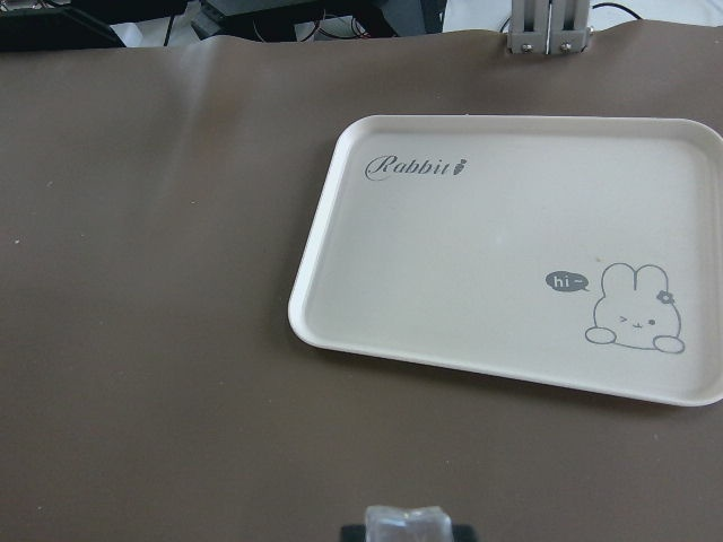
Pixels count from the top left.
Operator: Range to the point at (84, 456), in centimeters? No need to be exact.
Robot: 41
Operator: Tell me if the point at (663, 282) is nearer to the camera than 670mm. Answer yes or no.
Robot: Yes
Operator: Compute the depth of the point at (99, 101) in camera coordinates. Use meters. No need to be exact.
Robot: 0.61
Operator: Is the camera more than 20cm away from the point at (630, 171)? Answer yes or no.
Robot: Yes
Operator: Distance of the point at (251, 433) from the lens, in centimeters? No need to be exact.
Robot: 39
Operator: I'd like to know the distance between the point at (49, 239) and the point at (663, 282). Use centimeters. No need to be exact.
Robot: 55
